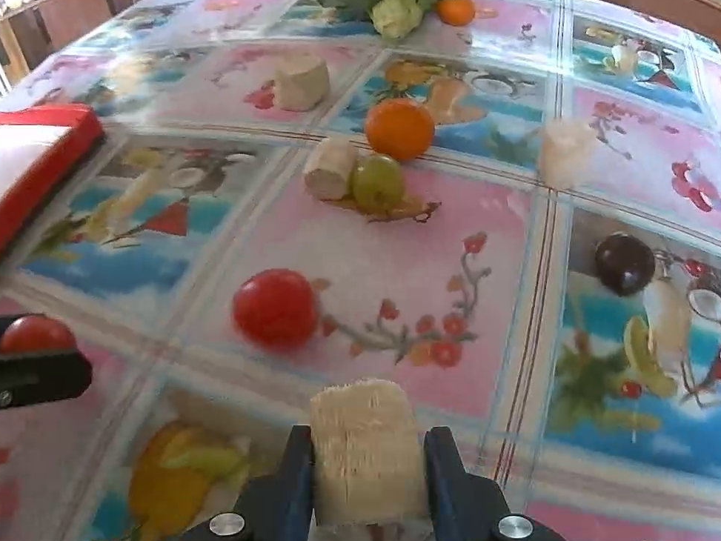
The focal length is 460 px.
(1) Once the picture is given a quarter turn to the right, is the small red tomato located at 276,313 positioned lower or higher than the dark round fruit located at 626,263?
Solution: higher
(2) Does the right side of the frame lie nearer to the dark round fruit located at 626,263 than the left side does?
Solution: yes
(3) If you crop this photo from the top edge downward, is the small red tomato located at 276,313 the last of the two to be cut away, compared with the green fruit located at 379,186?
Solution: yes
